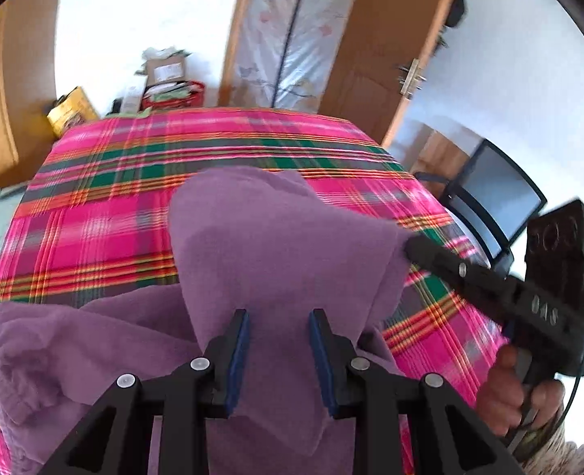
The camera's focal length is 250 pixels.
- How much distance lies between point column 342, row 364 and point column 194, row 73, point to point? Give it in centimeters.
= 145
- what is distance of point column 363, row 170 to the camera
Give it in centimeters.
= 46
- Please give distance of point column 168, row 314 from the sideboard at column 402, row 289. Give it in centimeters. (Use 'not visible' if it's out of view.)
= not visible
